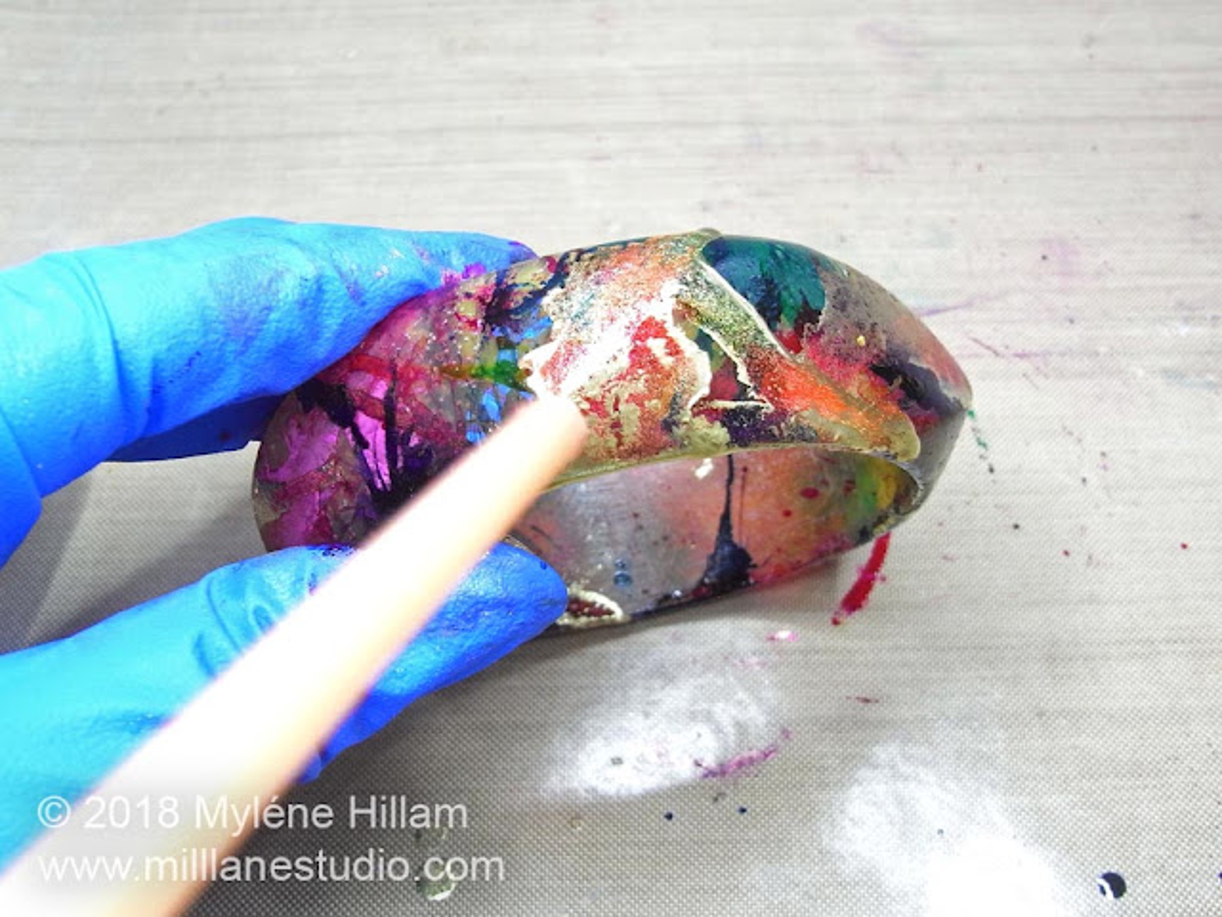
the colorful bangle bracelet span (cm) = 8.3
